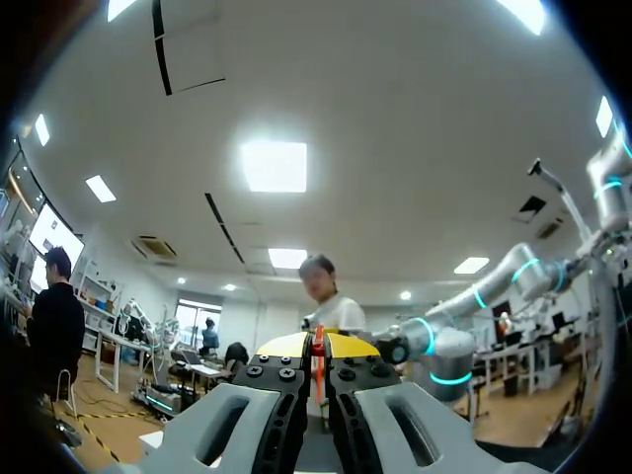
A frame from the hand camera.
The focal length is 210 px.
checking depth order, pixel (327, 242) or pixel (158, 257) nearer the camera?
pixel (327, 242)
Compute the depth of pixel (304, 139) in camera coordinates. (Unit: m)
1.61m
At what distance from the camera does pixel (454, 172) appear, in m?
1.74m
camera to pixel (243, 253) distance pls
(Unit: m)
3.22m
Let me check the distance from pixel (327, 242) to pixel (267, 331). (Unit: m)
2.99m
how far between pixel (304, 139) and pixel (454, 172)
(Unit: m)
1.52m
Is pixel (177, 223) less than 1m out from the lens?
nope
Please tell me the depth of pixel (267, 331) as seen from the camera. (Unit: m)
4.56m
